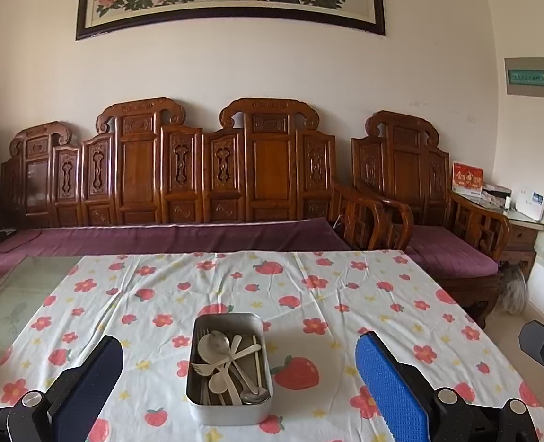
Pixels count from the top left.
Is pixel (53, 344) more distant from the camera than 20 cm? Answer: yep
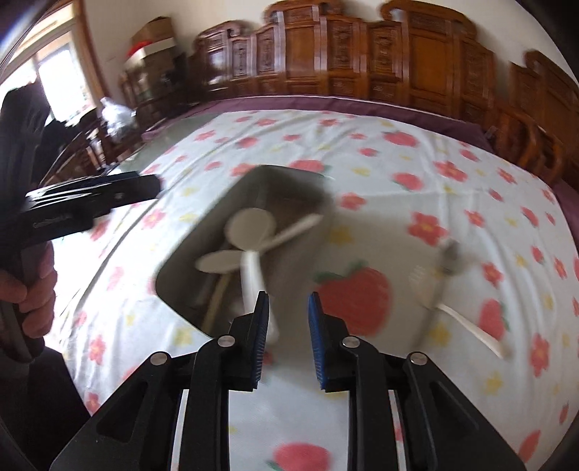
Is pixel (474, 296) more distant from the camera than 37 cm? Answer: nope
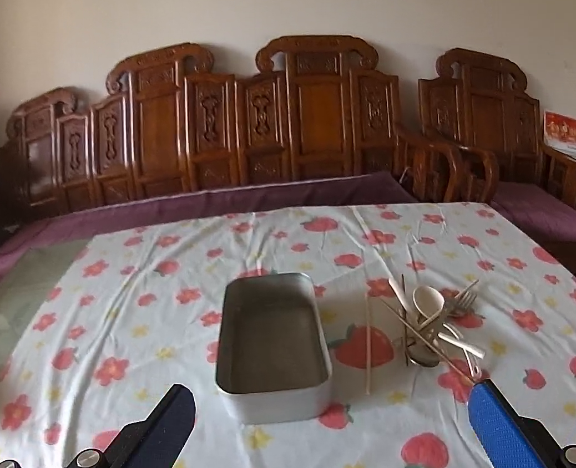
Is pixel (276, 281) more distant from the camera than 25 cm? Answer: yep
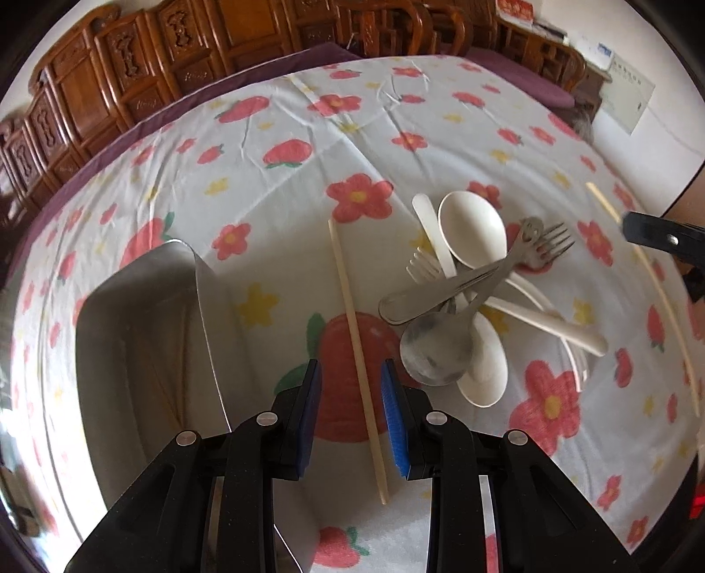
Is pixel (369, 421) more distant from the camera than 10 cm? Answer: yep
